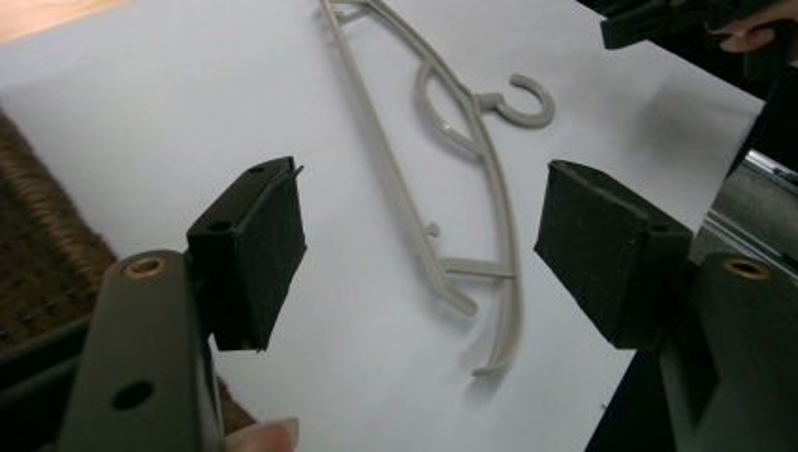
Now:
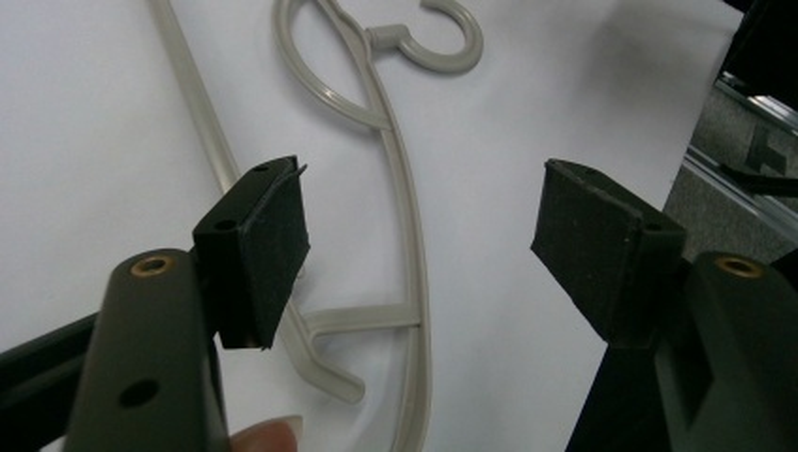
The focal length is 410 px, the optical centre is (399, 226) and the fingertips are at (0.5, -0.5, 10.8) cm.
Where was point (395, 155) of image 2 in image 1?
[495, 173]
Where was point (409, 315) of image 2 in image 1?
[506, 269]
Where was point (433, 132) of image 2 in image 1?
[520, 163]
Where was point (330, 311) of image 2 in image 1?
[454, 258]
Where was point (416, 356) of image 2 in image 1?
[512, 296]
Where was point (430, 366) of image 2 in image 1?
[520, 304]
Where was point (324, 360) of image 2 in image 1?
[452, 286]
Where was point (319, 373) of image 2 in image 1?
[449, 293]
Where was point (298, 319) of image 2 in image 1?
[436, 259]
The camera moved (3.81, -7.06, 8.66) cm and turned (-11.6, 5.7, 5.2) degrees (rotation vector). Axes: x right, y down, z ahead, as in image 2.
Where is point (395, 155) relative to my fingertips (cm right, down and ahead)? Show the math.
Match in image 1: (495, 173)
Lens distortion: small
Without the rotation = (495, 173) rotated by (11.6, -5.7, -5.2) degrees = (447, 80)
Disparity in y = 80 - 155 = -75 px
Pixels from centre = 80 - 226 = -146 px
Depth = (focal length * move down - pixels from centre * move ahead) / disparity = (410 * (-7.06) - (-146) * 8.66) / (-75) = (-2894.6 - (-1264.36)) / (-75) = -1630.24 / (-75) = 21.7 cm
Right of the camera = (x - centre x) * depth / focal length = (395 - 399) * 21.7 / 410 = -0.2 cm
Down from the camera = (y - centre y) * depth / focal length = (155 - 226) * 21.7 / 410 = -3.8 cm
From the fingertips = (right, down, depth) - fingertips = (-0.2, -3.8, 21.7) - (0.5, -0.5, 10.8) = (-0.7, -3.3, 10.9) cm
Between the fingers? no
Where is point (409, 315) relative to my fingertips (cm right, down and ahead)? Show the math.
Match in image 1: (506, 269)
Lens distortion: small
Without the rotation = (506, 269) rotated by (11.6, -5.7, -5.2) degrees = (463, 178)
Disparity in y = 178 - 315 = -137 px
Pixels from centre = 178 - 226 = -48 px
Depth = (focal length * move down - pixels from centre * move ahead) / disparity = (410 * (-7.06) - (-48) * 8.66) / (-137) = (-2894.6 - (-415.68)) / (-137) = -2478.92 / (-137) = 18.1 cm
Right of the camera = (x - centre x) * depth / focal length = (409 - 399) * 18.1 / 410 = 0.4 cm
Down from the camera = (y - centre y) * depth / focal length = (315 - 226) * 18.1 / 410 = 3.9 cm
From the fingertips = (right, down, depth) - fingertips = (0.4, 3.9, 18.1) - (0.5, -0.5, 10.8) = (-0.1, 4.4, 7.3) cm
Between the fingers? no
